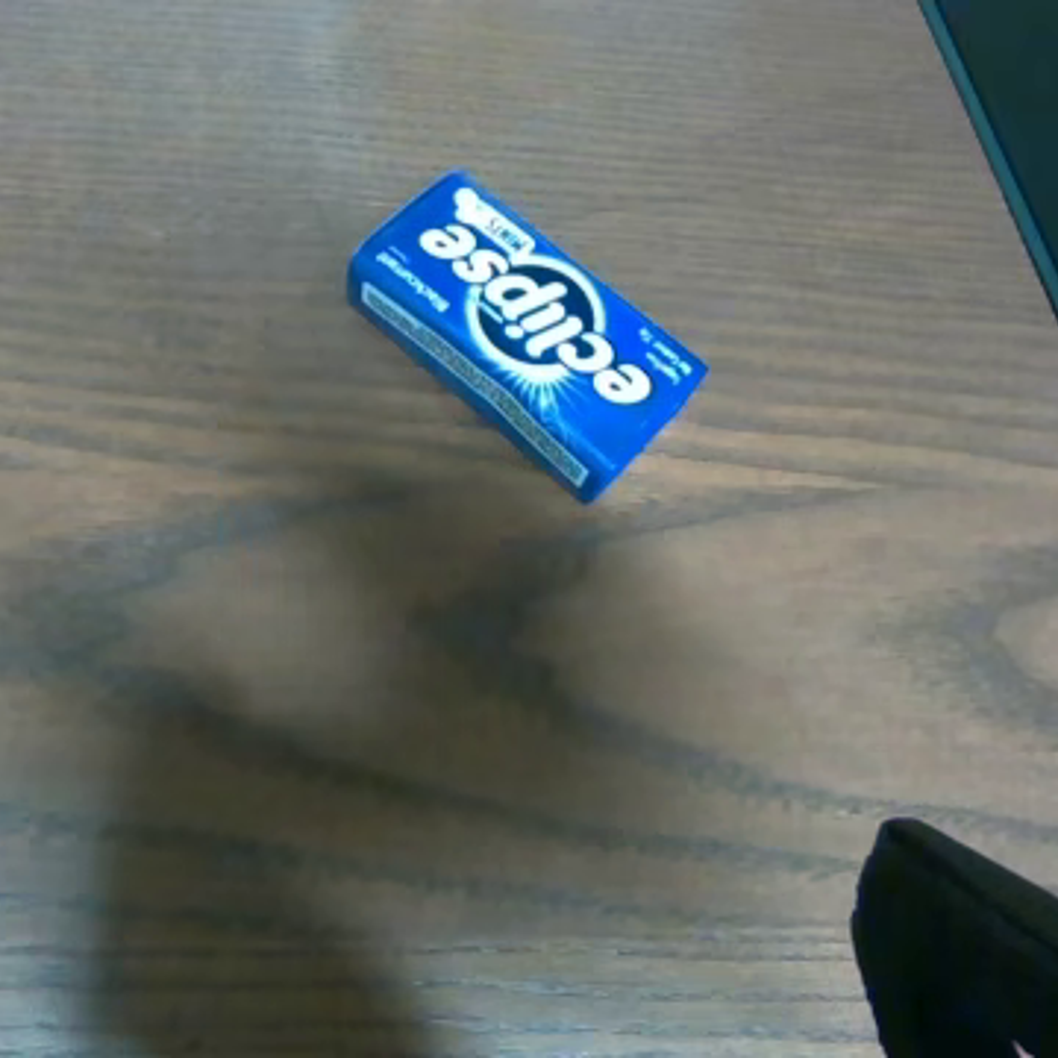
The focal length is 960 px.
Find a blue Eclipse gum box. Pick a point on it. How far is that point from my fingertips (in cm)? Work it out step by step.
Where the fingertips would meet: pixel (403, 869), depth ≈ 9.5 cm
Blue Eclipse gum box: pixel (512, 324), depth ≈ 20.9 cm
Forward = object depth - fingertip depth = 20.9 - 9.5 = 11.4 cm
Right of the fingertips ≈ 2.3 cm
Down from the fingertips ≈ -7.9 cm
Straight-line distance = √(forward² + right² + down²) = √(11.4² + 2.3² + (-7.9)²) = 14.1 cm
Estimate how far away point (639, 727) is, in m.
0.203
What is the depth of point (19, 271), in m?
0.231
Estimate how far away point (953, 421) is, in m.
0.236
